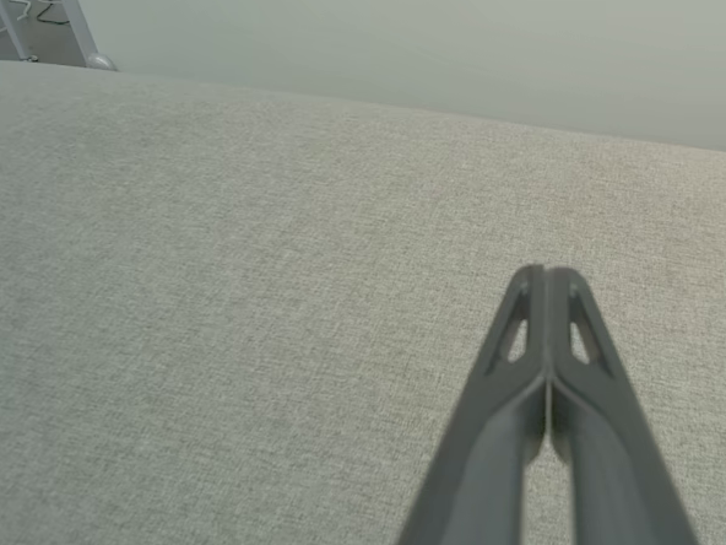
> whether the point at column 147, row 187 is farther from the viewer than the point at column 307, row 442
yes
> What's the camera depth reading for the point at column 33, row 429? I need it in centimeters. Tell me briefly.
Somewhere near 27.9 cm.
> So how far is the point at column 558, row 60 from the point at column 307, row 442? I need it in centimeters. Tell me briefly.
Roughly 50.3 cm.
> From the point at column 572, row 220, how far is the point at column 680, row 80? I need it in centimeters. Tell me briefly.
Around 33.8 cm.
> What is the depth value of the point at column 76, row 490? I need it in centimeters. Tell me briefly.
It's roughly 25.7 cm from the lens.
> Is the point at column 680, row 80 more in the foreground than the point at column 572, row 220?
no
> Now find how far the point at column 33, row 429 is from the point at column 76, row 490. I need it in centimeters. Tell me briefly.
That's roughly 3.8 cm.
